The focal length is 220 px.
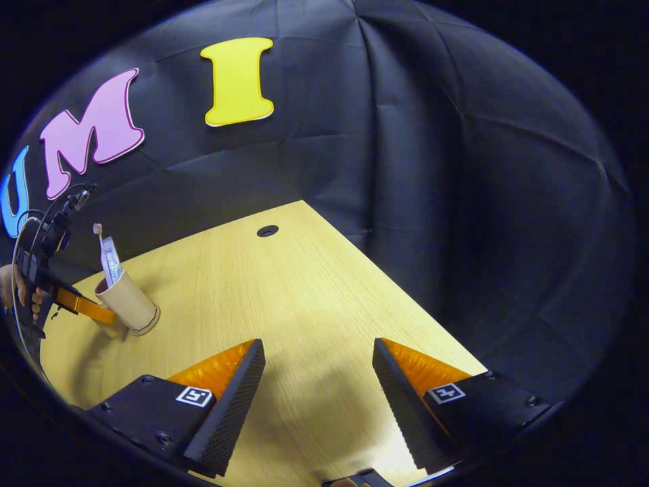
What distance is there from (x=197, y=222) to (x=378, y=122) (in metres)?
0.599

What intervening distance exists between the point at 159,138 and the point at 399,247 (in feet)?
2.370

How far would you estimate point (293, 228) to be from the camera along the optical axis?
515mm

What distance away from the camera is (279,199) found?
63.2cm

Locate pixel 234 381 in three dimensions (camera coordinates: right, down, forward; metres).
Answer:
(-0.045, 0.080, 0.082)

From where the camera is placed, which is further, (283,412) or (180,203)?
(180,203)

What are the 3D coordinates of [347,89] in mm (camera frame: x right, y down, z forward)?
(69, -483, 457)

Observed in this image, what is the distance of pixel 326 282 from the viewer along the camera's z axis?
13.30 inches

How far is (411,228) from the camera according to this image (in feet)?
1.841

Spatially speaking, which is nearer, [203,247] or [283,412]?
[283,412]

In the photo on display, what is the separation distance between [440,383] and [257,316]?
27.2cm

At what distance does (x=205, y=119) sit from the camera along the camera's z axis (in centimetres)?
37.7

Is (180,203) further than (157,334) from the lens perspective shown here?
Yes

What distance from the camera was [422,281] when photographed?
23.73 inches

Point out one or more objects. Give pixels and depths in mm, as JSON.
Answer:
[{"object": "coaster", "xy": [149, 325], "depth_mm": 269}]

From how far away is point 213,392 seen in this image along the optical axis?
69 mm

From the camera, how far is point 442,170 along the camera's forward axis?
0.442 metres

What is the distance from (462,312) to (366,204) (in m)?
0.470
